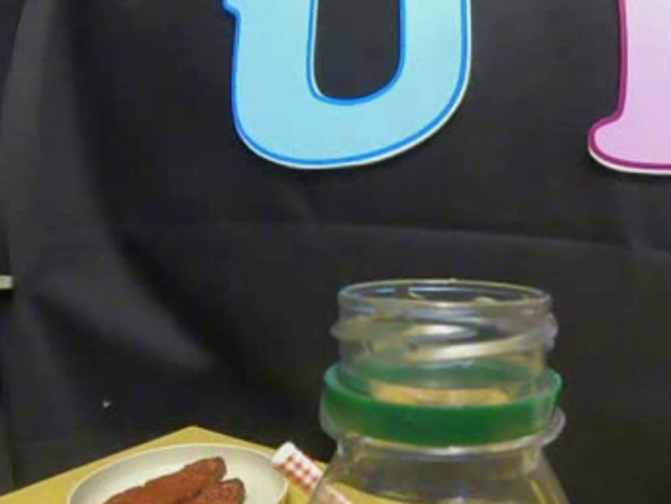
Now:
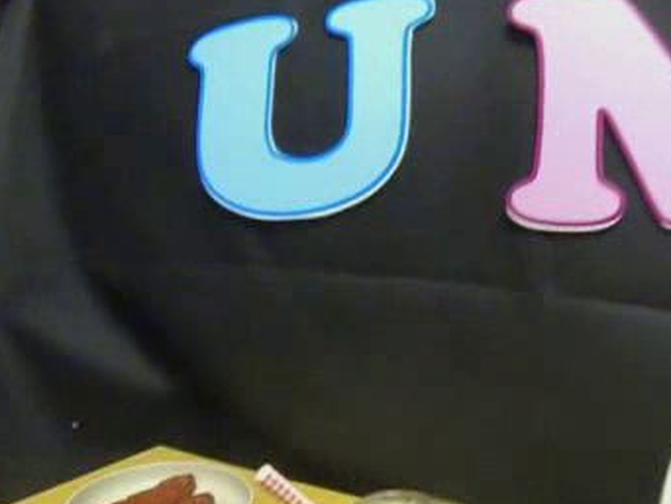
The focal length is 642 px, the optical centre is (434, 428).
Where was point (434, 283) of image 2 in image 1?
[506, 236]
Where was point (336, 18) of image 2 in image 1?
out of view
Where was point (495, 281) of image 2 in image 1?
[577, 234]
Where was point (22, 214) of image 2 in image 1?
[51, 181]
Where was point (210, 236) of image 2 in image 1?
[250, 194]
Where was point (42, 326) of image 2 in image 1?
[71, 297]
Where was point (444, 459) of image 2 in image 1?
hidden
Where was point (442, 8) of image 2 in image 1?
out of view
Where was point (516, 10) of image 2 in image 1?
out of view
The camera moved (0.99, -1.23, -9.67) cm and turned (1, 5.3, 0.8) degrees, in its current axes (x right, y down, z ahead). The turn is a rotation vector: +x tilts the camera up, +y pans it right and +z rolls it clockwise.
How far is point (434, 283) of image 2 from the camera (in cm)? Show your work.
Same point in image 1: (506, 236)
Lens distortion: too large to triangulate
Depth ≈ 62.0 cm
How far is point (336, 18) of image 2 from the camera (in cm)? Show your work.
Same point in image 1: out of view, so can't triangulate
Depth ≈ 56.4 cm
